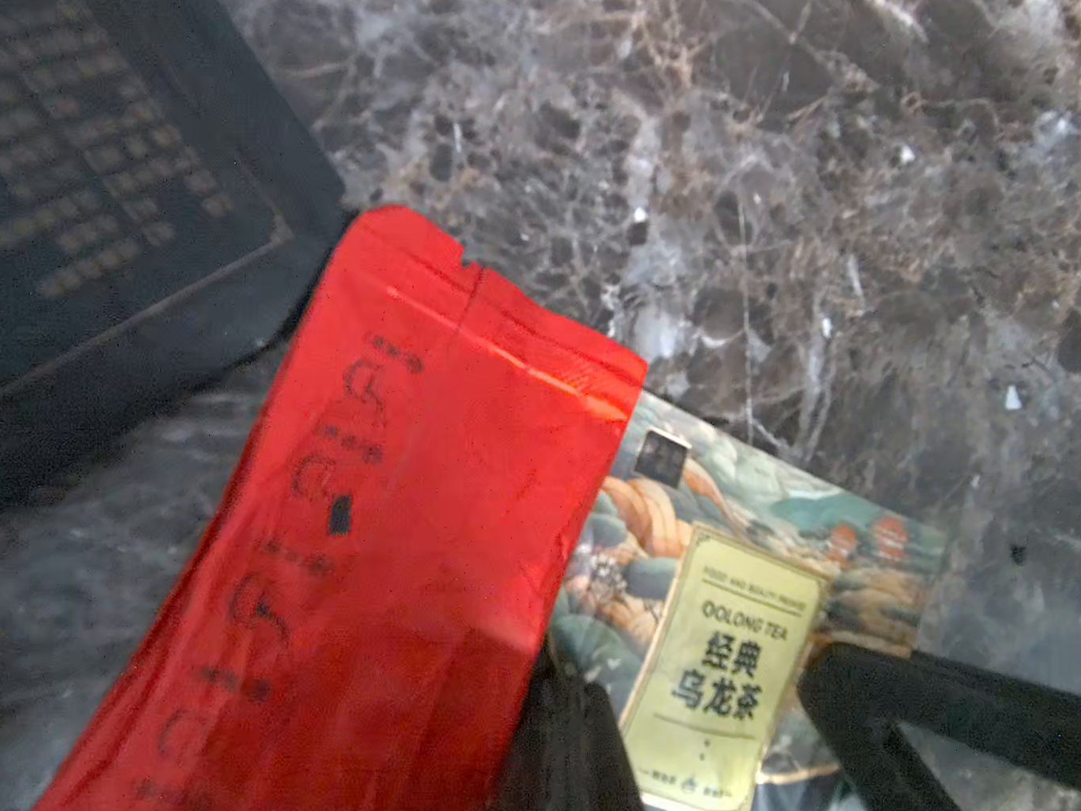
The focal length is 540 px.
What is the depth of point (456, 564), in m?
0.079
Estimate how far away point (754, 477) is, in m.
0.111
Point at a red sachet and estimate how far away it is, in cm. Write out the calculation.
Location: (290, 750)
Edge pixels: (197, 552), (513, 727)
Apparent size = sqrt((513 - 197)**2 + (727 - 552)**2) = 361 px
Physical size ~ 5.0 cm
Depth = focal length * physical size / apparent size = 540 * 5.0 / 361 = 7.5 cm
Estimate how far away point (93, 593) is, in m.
0.074
